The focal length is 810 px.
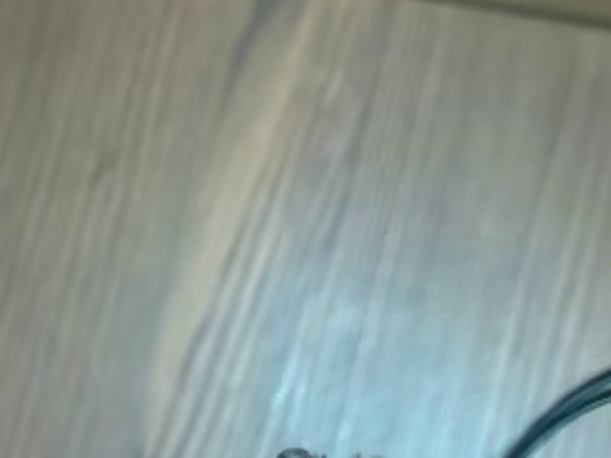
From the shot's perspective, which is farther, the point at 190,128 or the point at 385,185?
the point at 190,128

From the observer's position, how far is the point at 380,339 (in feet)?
1.276

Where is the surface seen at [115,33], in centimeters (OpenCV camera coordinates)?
(-10.1, -10.6, 43.9)

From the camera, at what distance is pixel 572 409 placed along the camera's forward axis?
0.362 meters

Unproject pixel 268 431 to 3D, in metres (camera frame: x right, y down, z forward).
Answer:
(-0.018, 0.099, 0.401)

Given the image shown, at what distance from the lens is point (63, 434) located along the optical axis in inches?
17.01

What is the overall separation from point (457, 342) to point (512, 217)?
0.064 m

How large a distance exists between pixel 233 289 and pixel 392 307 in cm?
8.1

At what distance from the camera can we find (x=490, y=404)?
37.3cm

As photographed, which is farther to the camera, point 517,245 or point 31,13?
point 31,13

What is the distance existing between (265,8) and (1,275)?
202mm

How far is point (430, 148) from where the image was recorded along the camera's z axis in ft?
1.272

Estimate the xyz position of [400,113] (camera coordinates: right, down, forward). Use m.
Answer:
(0.047, -0.057, 0.393)

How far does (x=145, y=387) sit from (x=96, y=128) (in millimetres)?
139

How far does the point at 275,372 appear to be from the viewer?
0.402 m

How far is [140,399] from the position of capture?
421 millimetres

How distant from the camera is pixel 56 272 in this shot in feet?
1.442

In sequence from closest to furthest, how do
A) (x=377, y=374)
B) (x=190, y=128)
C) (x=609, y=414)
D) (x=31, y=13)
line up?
(x=609, y=414), (x=377, y=374), (x=190, y=128), (x=31, y=13)

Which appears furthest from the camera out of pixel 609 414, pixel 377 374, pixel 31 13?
pixel 31 13

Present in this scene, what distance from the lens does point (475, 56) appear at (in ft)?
1.259

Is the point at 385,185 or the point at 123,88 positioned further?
the point at 123,88

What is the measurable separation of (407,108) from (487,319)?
0.109 meters
